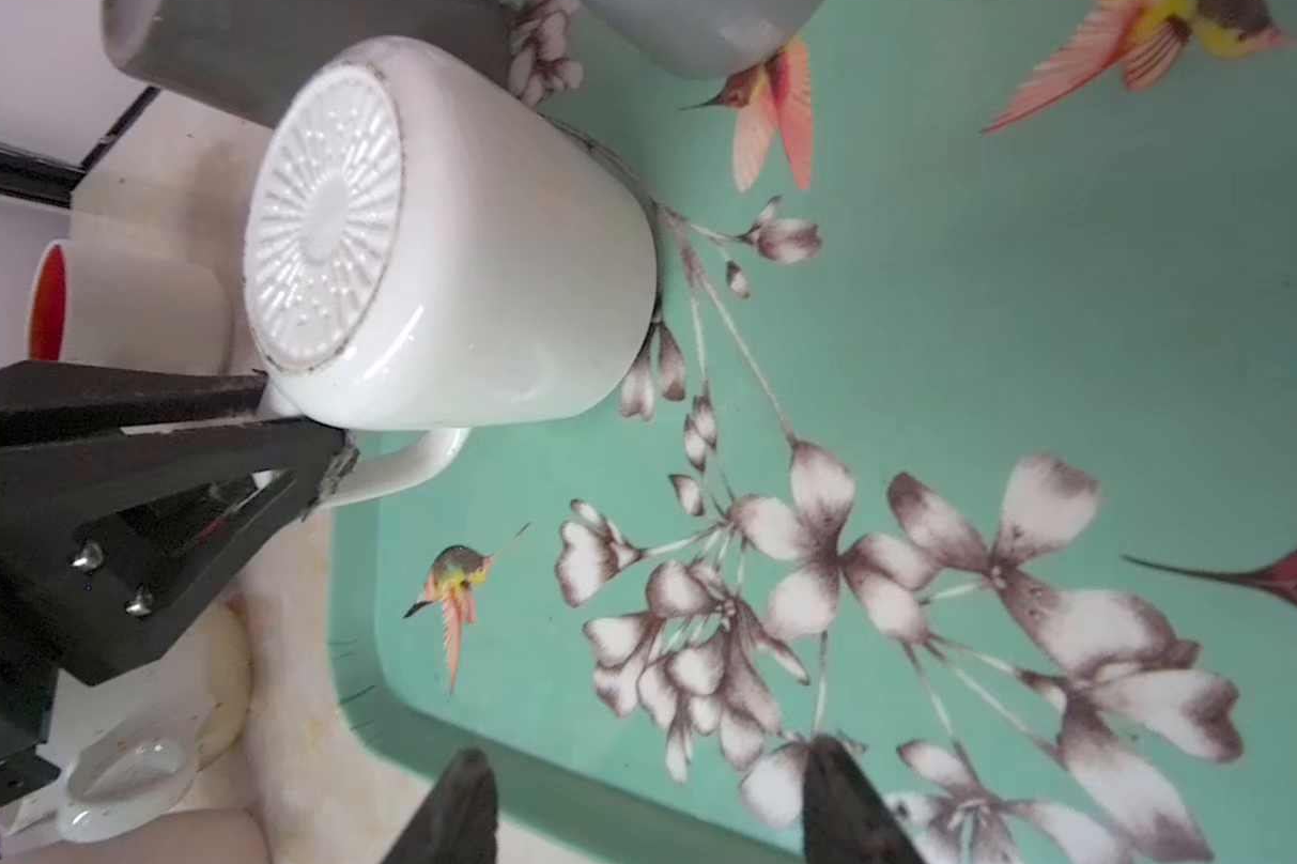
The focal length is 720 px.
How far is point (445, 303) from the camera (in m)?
0.168
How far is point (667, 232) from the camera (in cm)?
23.5
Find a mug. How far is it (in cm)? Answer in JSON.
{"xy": [449, 272], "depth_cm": 16.7}
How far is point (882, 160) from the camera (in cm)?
19.2
